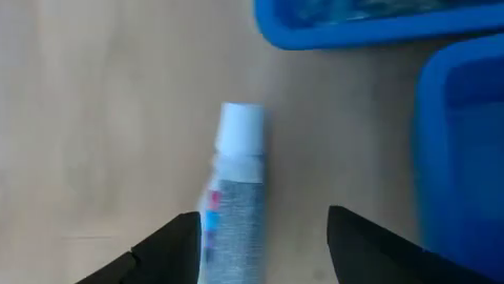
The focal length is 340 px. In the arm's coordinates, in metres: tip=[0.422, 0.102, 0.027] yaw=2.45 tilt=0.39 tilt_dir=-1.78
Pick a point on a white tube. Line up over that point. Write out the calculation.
White tube: at (231, 219)
Where the gripper would land: (269, 206)
Error right in the image ≈ -0.014 m
Error up in the image ≈ -0.005 m
Image right, in the arm's axes = (cos(yaw), sin(yaw)) = (cos(2.45), sin(2.45)) = (-0.770, 0.638)
Image up, in the arm's axes = (-sin(yaw), cos(yaw)) = (-0.638, -0.770)
Move = error right · image right + error up · image up = -0.014 · (-0.770, 0.638) + (-0.005) · (-0.638, -0.770) = (0.014, -0.005) m
Target = tip + move = (0.422, 0.102) + (0.014, -0.005) = (0.436, 0.097) m
Distance to move = √(0.014² + (-0.005)²) = 0.015 m
Lined up already (within 0.02 m)? 0.015 < 0.02, so yes
